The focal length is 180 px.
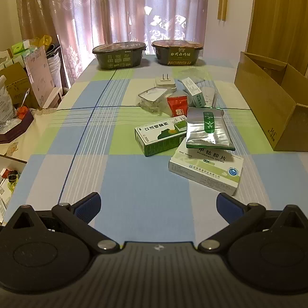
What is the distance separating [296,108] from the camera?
0.25 m

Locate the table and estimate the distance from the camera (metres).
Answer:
(139, 189), 0.286 metres

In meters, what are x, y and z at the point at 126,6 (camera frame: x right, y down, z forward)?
(-0.248, -1.255, 1.106)

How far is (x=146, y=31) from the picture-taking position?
1.33m

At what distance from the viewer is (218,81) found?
1.838ft

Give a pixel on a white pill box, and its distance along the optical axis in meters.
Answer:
(206, 169), 0.277 meters

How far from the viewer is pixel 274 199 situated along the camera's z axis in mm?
257

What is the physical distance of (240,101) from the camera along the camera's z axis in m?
0.48

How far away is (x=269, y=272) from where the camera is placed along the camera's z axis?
0.04m

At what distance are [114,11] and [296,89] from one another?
1471 millimetres

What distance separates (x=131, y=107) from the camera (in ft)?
1.46

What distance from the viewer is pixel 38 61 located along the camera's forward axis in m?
0.94

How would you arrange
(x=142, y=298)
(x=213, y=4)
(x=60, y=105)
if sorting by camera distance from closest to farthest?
1. (x=142, y=298)
2. (x=60, y=105)
3. (x=213, y=4)

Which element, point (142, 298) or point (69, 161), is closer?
point (142, 298)

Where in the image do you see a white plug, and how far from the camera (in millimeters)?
[165, 82], 483 millimeters

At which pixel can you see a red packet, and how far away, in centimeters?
(178, 106), 39.3 centimeters

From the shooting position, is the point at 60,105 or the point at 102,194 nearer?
the point at 102,194

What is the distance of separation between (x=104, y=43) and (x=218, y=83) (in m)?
1.27

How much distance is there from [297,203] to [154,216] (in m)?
0.27

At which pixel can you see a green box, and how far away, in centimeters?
(160, 137), 32.3 centimeters

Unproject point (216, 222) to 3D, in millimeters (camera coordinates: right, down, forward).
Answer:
(95, 106, 244)

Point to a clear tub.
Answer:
[152,97]

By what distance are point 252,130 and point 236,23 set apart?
0.79 m
